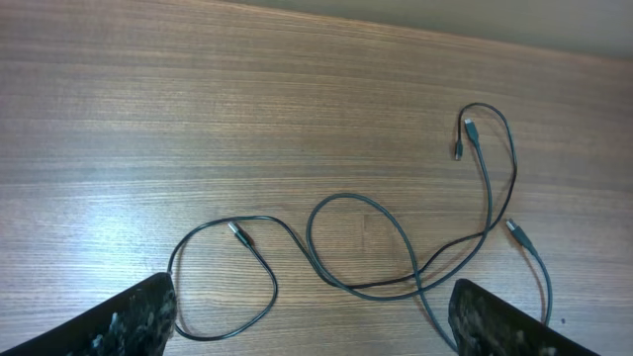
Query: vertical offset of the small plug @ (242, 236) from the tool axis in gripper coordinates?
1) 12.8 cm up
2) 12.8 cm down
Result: 2
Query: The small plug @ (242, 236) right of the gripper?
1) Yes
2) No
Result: 2
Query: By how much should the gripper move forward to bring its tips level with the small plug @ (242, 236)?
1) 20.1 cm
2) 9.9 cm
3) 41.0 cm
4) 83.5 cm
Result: 1
